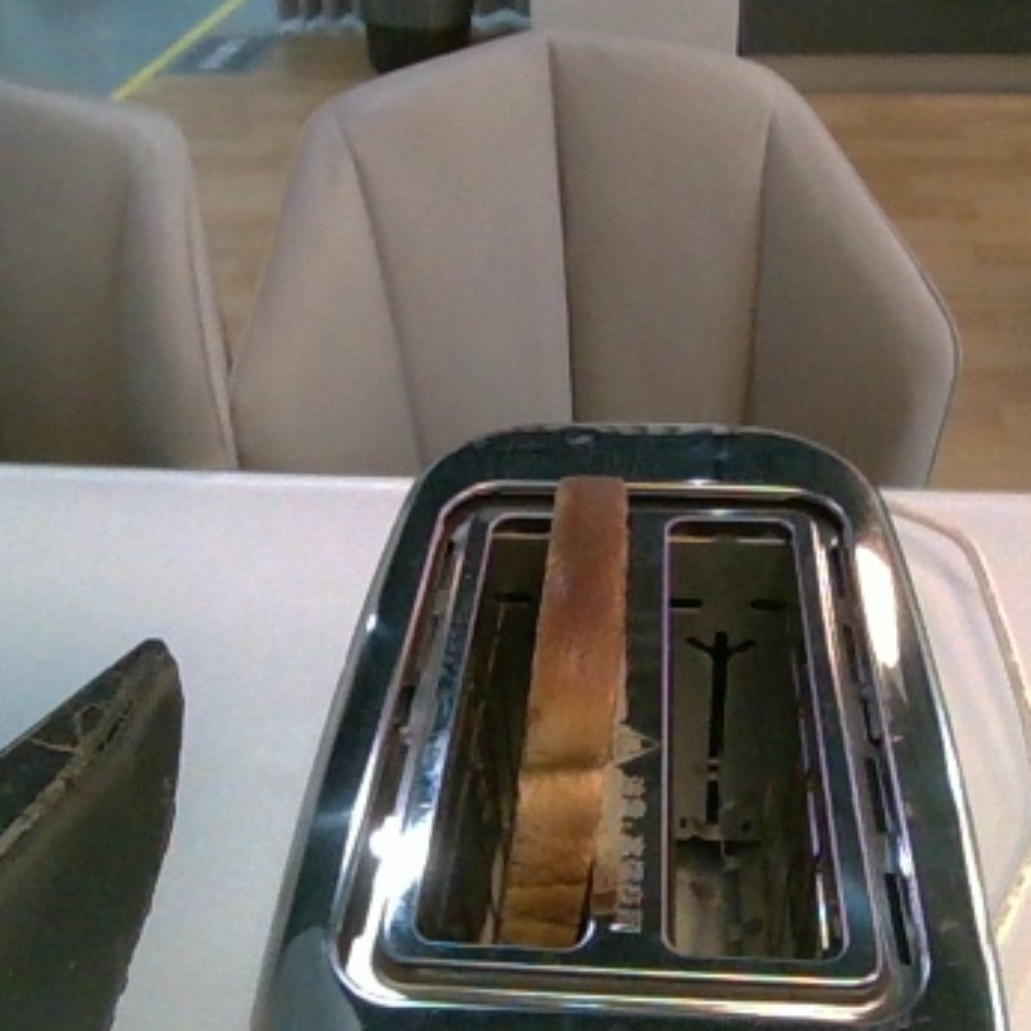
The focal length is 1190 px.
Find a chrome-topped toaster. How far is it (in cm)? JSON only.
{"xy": [645, 1008], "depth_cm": 22.8}
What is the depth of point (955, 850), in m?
0.259
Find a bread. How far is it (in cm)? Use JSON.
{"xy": [570, 695], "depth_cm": 25.0}
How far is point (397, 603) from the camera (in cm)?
33.8
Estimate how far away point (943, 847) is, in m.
0.259
